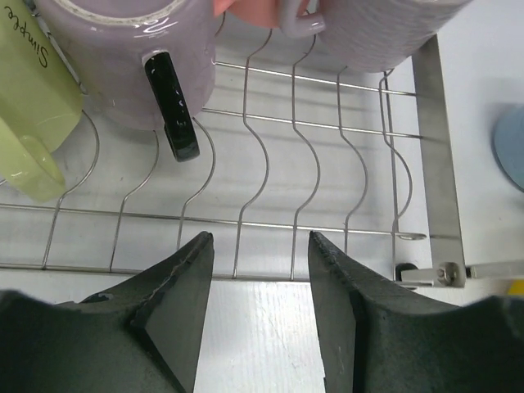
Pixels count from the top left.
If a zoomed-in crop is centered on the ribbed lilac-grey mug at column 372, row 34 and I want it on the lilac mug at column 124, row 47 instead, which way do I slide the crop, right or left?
Left.
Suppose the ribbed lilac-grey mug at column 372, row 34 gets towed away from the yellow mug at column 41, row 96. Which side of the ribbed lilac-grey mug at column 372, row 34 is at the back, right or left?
Left.
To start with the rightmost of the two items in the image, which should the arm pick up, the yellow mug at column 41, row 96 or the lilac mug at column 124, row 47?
The lilac mug.
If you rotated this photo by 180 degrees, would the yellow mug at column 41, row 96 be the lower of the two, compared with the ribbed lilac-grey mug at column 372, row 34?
No.
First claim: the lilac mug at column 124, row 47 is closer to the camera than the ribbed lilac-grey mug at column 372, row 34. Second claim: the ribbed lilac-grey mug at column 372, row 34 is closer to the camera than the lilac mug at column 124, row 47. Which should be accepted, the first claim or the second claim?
The first claim.
